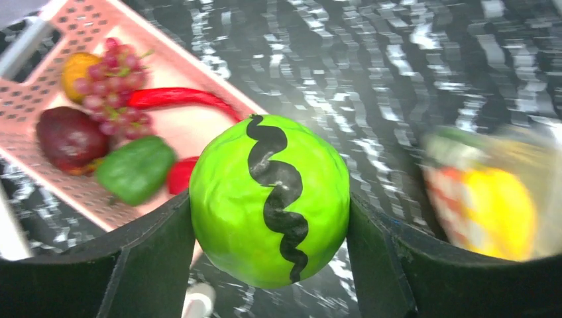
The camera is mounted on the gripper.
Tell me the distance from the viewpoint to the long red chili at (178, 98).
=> 37.7 centimetres
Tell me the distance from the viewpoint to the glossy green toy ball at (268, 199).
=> 10.8 centimetres
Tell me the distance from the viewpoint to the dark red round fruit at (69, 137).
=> 32.2 centimetres
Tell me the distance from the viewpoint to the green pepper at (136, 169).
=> 33.0 centimetres
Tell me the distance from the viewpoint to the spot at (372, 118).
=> 42.6 centimetres
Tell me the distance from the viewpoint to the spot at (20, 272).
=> 4.4 centimetres
